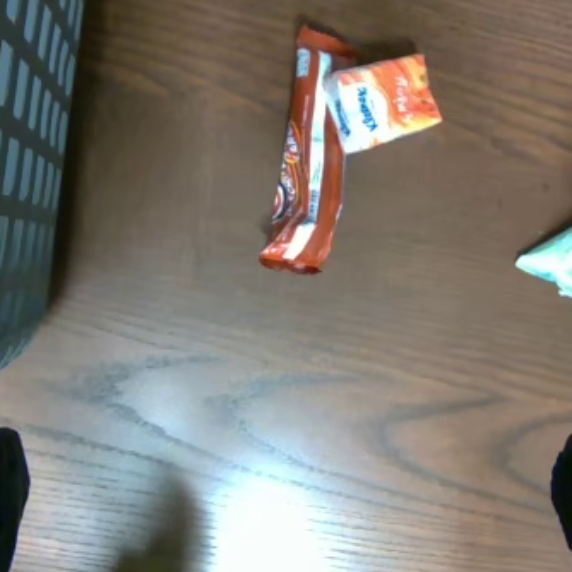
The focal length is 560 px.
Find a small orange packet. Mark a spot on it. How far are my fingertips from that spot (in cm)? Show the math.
Where the fingertips would meet: at (281, 462), depth ≈ 9.5 cm
Small orange packet: at (310, 177), depth ≈ 37.6 cm
Ahead = object depth - fingertip depth = 37.6 - 9.5 = 28.1 cm
Right of the fingertips ≈ 1.7 cm
Down from the fingertips ≈ -9.4 cm
Straight-line distance = √(ahead² + right² + down²) = √(28.1² + 1.7² + (-9.4)²) = 29.7 cm
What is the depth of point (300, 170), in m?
0.382
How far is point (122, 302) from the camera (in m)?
0.399
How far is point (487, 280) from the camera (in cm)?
41.8
